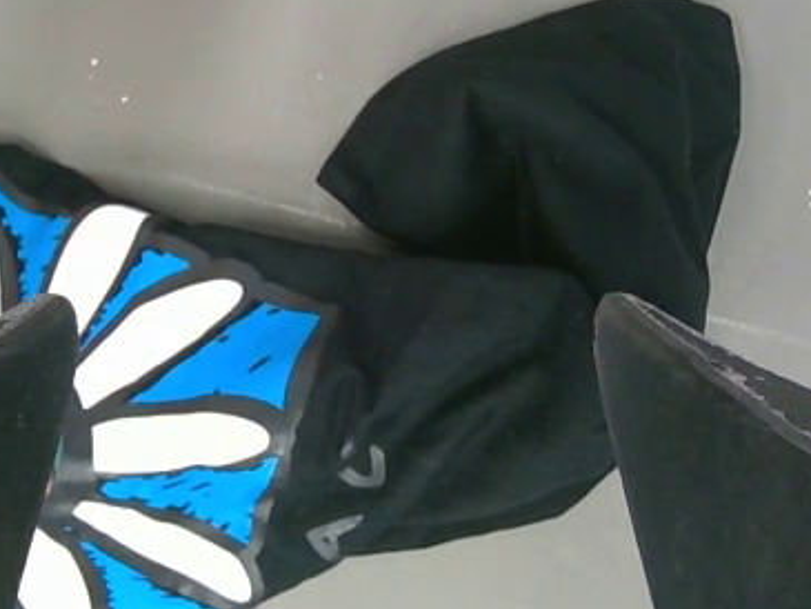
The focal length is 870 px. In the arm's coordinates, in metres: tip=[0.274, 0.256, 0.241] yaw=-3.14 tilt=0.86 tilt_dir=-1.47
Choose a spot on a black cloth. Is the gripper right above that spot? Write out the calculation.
Black cloth: pixel (549, 158)
Spot straight below the gripper: (400, 234)
Error right in the image ≈ 0.055 m
Error up in the image ≈ 0.030 m
Image right, in the arm's axes = (cos(yaw), sin(yaw)) = (cos(-3.14), sin(-3.14)) = (-1.000, -0.002)
Image up, in the arm's axes = (-sin(yaw), cos(yaw)) = (0.002, -1.000)
Move = error right · image right + error up · image up = 0.055 · (-1.000, -0.002) + 0.030 · (0.002, -1.000) = (-0.055, -0.030) m
New position = tip + move = (0.274, 0.256) + (-0.055, -0.030) = (0.219, 0.226) m
Length of the move = √((-0.055)² + (-0.030)²) = 0.063 m
Lined up (within 0.02 m)? 0.063 ≥ 0.02, so no
